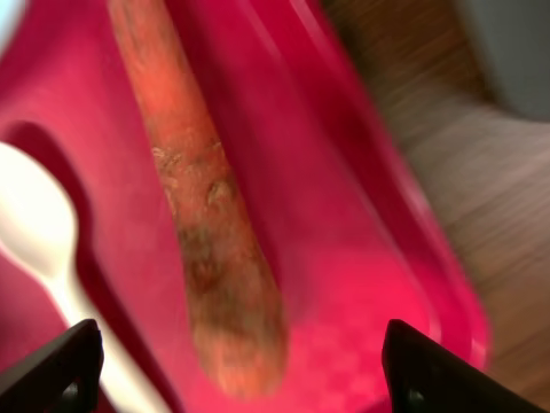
Q: Need the farther of pixel (379, 53) and pixel (162, 161) from the camera. Format: JSON
A: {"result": "pixel (379, 53)"}
Q: Which sits further from the lens, pixel (191, 200) or pixel (470, 243)? Format: JSON
A: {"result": "pixel (470, 243)"}
Q: How much is the distance from pixel (399, 363) to pixel (191, 200)? Report lengths in mm. Format: JSON
A: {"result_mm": 73}
Q: what depth is pixel (399, 363) at
Report lengths in mm. Format: JSON
A: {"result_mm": 88}
Q: Along the viewing direction, how far away is pixel (329, 219)? Report lengths in mm. Format: JSON
A: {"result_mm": 151}
Q: Range to pixel (244, 306)? Report lengths in mm. Format: JSON
A: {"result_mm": 124}
